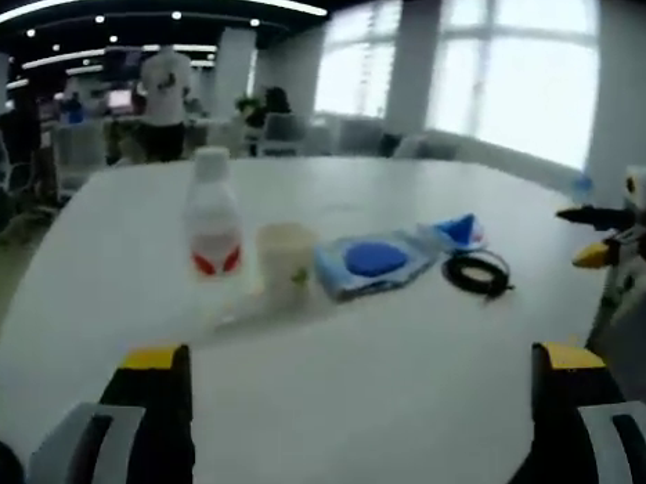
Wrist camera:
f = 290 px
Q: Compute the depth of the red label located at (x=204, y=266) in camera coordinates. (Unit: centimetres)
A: 25.8
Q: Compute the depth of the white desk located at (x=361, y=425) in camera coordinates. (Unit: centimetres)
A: 19.9
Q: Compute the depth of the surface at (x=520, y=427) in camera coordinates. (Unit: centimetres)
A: 17.7
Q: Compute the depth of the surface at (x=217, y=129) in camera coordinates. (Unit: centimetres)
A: 285.2
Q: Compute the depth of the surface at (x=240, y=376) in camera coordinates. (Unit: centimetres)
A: 23.5
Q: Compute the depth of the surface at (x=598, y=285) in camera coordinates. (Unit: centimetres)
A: 39.5
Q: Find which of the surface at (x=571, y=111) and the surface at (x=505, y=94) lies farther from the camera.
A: surface at (x=505, y=94)
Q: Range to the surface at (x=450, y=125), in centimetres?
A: 263.6
